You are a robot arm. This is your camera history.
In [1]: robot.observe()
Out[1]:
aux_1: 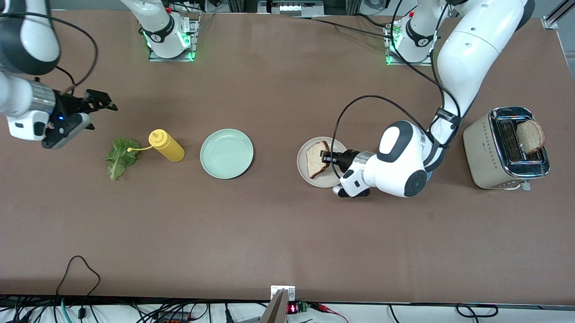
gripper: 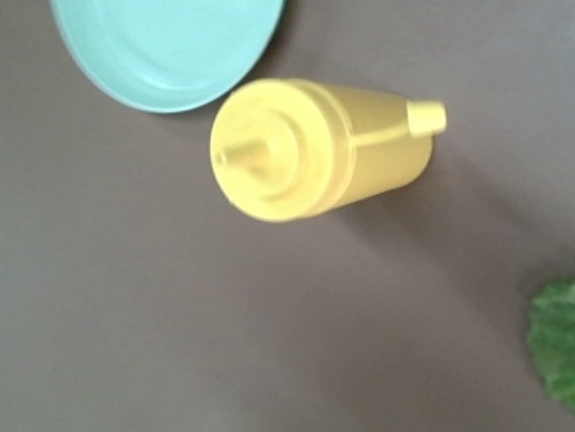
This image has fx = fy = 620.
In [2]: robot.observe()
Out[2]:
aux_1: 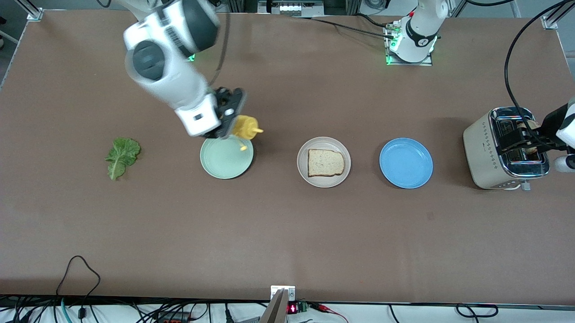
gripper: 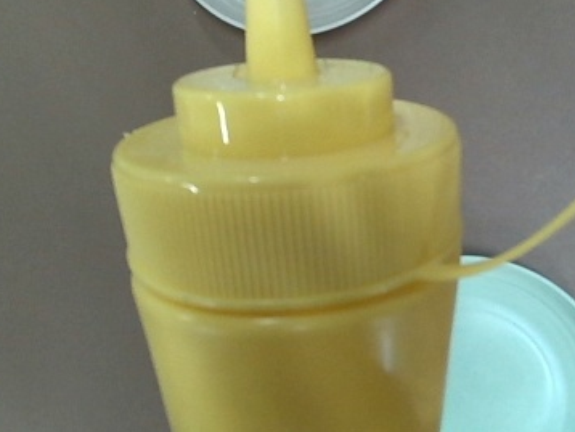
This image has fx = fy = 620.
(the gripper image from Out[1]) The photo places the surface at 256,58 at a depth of seventeen inches.
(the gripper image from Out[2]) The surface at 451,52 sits sixteen inches from the camera.
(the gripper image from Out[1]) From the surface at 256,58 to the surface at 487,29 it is six inches.
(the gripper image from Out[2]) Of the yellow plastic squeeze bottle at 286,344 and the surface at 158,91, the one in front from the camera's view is the yellow plastic squeeze bottle at 286,344.
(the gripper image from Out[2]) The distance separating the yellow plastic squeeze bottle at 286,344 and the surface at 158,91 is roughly sixteen inches.
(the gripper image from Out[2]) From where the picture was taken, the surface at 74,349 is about twenty inches away.
